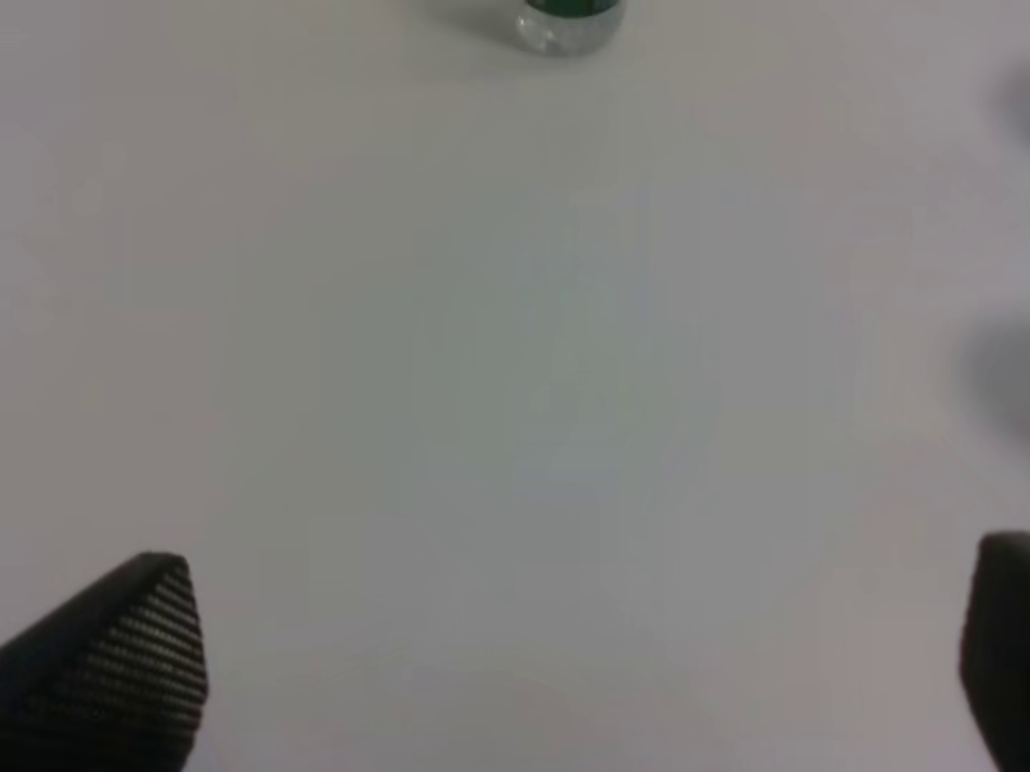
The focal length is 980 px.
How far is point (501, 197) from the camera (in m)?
0.419
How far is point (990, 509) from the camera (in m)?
0.333
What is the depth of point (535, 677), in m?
0.298
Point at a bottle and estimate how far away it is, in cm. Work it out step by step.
Position in the image: (556, 28)
Endpoints: (519, 28), (617, 28)
Apparent size = 617 - 519 = 98 px
Real size ≈ 4.8 cm
Distance = focal length × real size / apparent size = 980 × 4.8 / 98 = 48.0 cm
